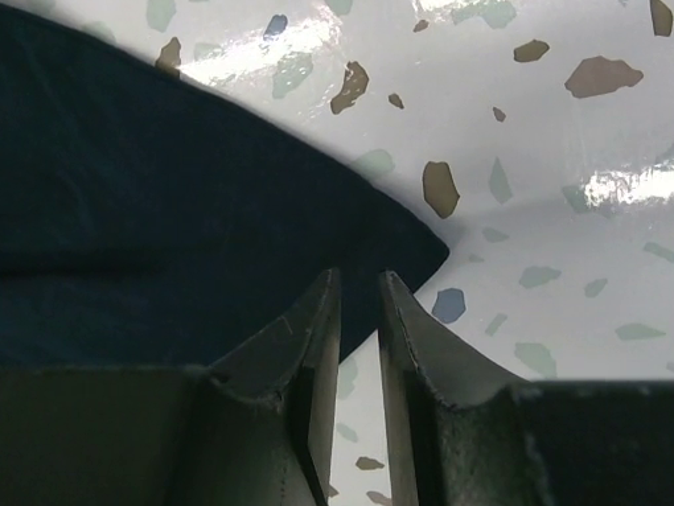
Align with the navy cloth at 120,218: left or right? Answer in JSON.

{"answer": "left"}

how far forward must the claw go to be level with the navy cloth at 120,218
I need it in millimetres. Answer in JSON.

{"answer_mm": 60}

